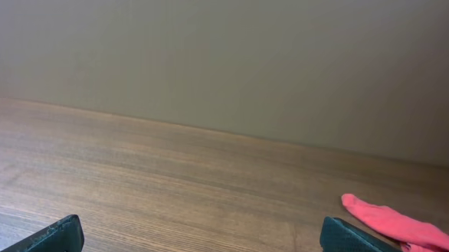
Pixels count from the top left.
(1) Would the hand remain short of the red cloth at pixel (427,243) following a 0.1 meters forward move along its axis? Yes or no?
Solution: Yes
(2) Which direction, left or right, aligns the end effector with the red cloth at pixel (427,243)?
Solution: Right
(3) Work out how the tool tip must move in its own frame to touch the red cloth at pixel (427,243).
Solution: Right: 0.293 meters, down: 0.197 meters, forward: 0.172 meters
